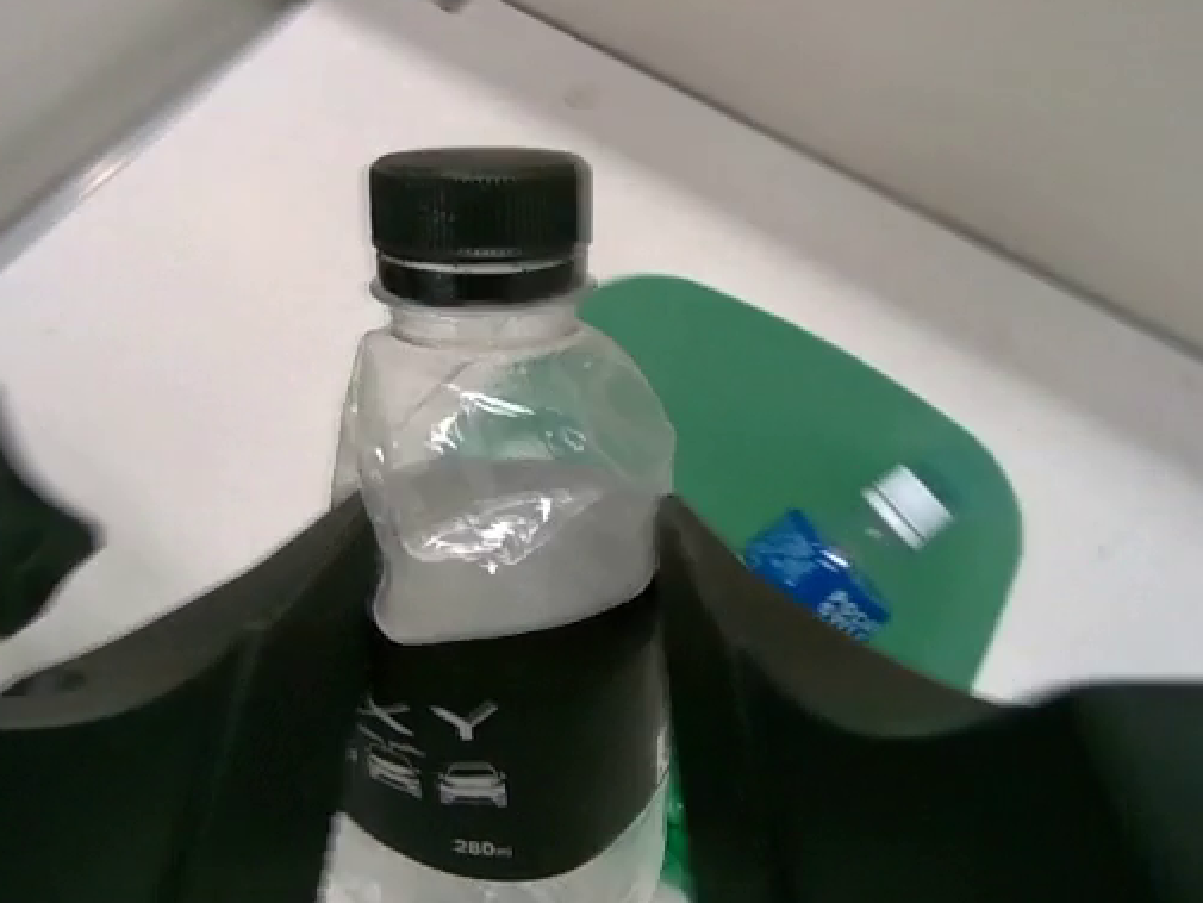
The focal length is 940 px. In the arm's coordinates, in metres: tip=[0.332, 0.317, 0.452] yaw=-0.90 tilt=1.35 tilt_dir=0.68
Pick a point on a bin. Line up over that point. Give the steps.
Bin: pixel (746, 394)
Going straight down, the gripper lands at: (516, 511)
Gap right in the image ≈ 0.085 m
Gap up in the image ≈ 0.143 m
Image right, in the arm's axes = (cos(yaw), sin(yaw)) = (cos(-0.90), sin(-0.90)) = (0.622, -0.783)
Image up, in the arm's axes = (-sin(yaw), cos(yaw)) = (0.783, 0.622)
Move = gap right × image right + gap up × image up = 0.085 × (0.622, -0.783) + 0.143 × (0.783, 0.622) = (0.165, 0.022) m
Target = tip + move = (0.332, 0.317) + (0.165, 0.022) = (0.497, 0.339) m
Length of the move = √(0.165² + 0.022²) = 0.166 m
Lined up before moving (within 0.02 m)? 0.166 ≥ 0.02, so no
